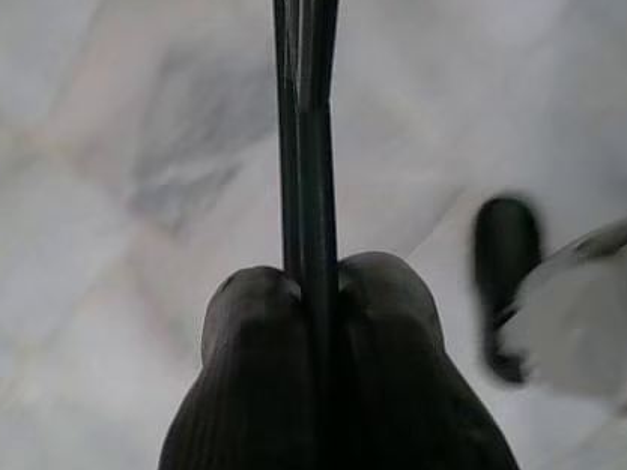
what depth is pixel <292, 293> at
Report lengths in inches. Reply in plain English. I'd say 3.3 inches.
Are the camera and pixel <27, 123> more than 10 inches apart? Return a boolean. True
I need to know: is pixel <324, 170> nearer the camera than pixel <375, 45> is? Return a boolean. True
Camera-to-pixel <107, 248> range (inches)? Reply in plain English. The depth is 27.3 inches.
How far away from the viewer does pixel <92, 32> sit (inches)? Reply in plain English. Its depth is about 26.4 inches.
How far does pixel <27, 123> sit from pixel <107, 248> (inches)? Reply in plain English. My estimate is 7.1 inches.
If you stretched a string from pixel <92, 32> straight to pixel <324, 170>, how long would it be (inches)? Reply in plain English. About 26.3 inches, straight-line.
